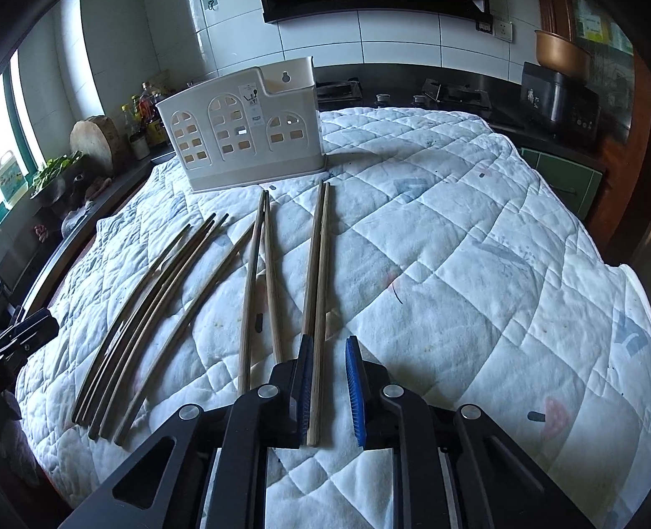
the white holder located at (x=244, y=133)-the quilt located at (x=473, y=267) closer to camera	the quilt
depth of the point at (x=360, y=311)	6.2 in
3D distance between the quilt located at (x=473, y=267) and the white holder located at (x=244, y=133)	10.4 in
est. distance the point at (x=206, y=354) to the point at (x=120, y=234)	11.6 in
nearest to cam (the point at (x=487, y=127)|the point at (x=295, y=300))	the point at (x=295, y=300)
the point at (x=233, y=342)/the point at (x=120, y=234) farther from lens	the point at (x=120, y=234)
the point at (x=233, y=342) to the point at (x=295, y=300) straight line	2.0 in
